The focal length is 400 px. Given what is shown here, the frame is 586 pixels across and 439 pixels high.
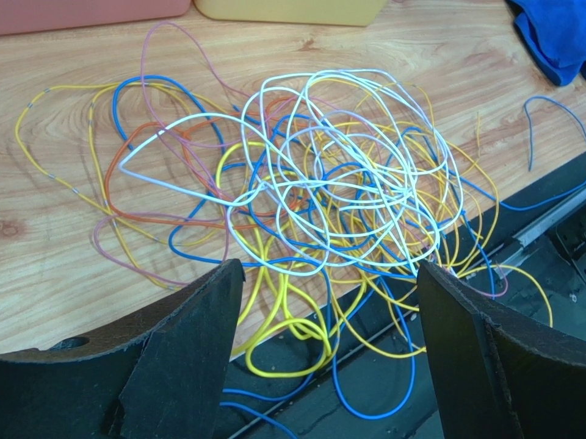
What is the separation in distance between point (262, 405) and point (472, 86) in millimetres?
396

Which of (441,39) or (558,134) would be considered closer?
(441,39)

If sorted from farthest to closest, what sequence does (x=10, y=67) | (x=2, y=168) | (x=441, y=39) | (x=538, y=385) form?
(x=441, y=39), (x=10, y=67), (x=2, y=168), (x=538, y=385)

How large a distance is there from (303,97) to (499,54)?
334 millimetres

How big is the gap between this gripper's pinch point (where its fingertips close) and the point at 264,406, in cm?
12.5

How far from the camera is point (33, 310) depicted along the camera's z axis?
0.683 feet

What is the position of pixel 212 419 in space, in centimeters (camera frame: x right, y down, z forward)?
(-2.3, 5.8, 11.6)

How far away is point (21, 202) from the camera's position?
0.224 metres

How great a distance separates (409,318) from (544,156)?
0.301 meters

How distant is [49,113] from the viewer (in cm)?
24.6

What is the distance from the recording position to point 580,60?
519mm

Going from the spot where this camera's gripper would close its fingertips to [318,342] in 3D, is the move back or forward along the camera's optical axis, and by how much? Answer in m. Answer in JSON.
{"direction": "forward", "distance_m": 0.108}

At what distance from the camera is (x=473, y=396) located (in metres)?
0.086

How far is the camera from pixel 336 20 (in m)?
0.366

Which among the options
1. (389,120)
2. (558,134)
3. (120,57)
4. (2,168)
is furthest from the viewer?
(558,134)

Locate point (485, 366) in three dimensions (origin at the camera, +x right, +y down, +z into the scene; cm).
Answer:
(4.1, 3.1, 8.0)

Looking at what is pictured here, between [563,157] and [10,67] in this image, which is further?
[563,157]

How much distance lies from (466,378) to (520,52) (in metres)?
0.561

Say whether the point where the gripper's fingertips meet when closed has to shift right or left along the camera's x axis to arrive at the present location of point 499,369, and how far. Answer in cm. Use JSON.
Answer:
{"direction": "right", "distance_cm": 2.6}

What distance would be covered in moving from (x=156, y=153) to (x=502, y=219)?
0.317 m

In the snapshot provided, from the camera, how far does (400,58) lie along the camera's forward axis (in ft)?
1.305

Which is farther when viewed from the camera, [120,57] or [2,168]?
[120,57]

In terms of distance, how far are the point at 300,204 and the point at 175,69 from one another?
0.430 ft

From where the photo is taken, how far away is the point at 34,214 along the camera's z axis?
224mm

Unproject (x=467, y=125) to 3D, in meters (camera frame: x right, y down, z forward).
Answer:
(0.184, -0.100, 0.402)

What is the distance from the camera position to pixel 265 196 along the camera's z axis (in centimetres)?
28.0

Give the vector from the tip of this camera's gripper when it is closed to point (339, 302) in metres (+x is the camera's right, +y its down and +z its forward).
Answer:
(0.019, 0.037, 0.123)
